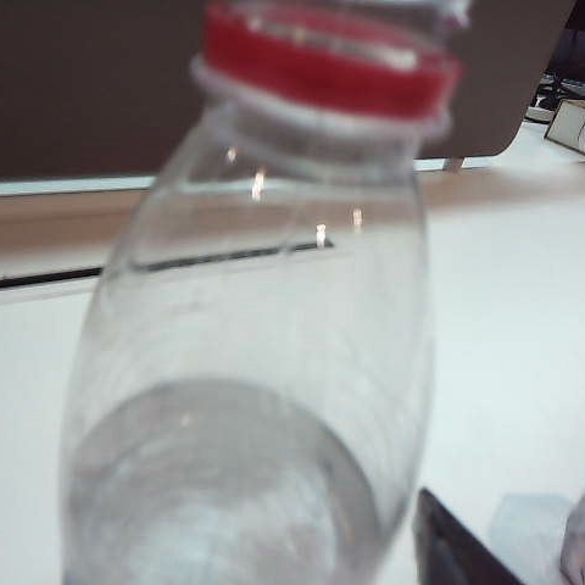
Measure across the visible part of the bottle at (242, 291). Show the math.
Real size ≈ 25.9 cm
Endpoints: (101, 279), (427, 308)
Size in the image = √((427 − 101)² + (308 − 279)²) = 327 px
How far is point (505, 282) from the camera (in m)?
0.52
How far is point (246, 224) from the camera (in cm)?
52.3
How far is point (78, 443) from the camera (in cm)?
28.0
